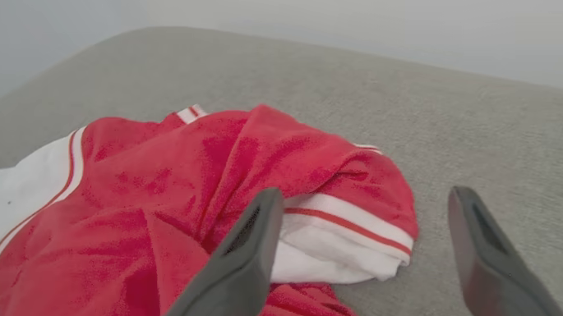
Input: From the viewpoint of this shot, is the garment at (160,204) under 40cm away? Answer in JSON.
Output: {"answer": true}
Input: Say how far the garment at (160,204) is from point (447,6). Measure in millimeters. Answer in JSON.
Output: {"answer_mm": 391}
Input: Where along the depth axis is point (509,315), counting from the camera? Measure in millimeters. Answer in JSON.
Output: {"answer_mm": 67}
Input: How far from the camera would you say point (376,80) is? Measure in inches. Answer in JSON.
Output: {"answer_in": 14.5}
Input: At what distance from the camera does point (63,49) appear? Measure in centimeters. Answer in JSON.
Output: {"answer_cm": 91.7}
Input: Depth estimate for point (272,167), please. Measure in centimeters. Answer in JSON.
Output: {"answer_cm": 22.3}
